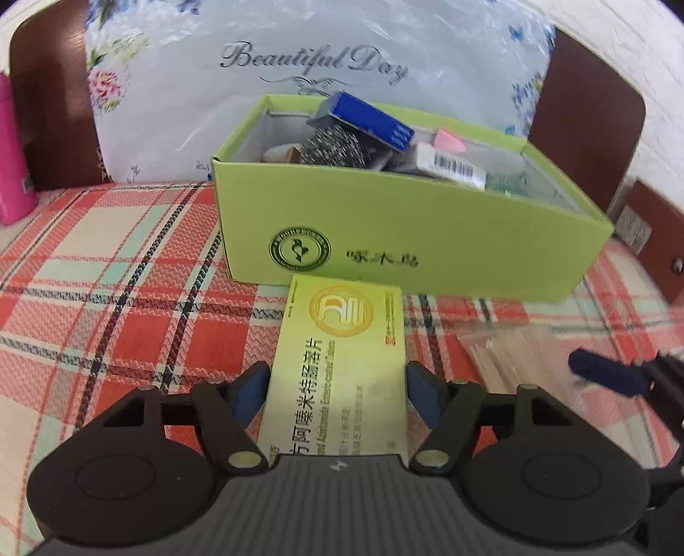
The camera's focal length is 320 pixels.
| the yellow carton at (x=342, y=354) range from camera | 14.4 centimeters |
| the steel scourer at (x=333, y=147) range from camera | 17.8 centimeters |
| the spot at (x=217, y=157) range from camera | 14.6 centimeters |
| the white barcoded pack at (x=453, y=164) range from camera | 20.2 centimeters |
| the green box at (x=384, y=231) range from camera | 17.7 centimeters |
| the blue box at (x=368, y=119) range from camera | 17.5 centimeters |
